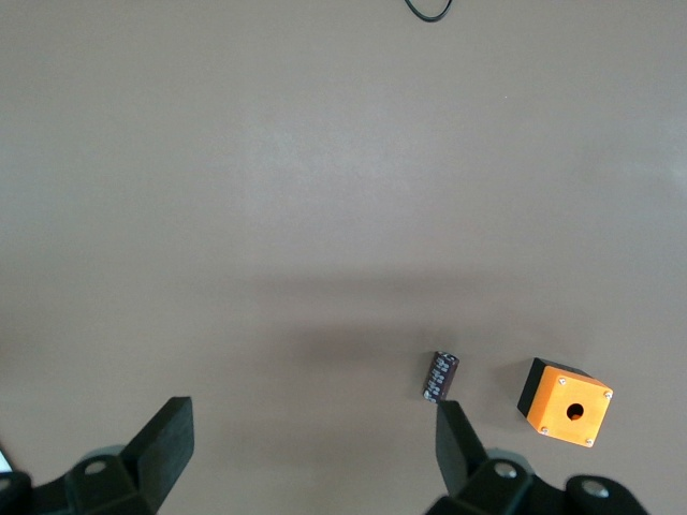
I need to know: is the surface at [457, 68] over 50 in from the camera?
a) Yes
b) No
b
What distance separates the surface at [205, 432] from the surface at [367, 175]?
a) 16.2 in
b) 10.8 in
a
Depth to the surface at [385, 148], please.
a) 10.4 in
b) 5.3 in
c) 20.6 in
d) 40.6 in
c
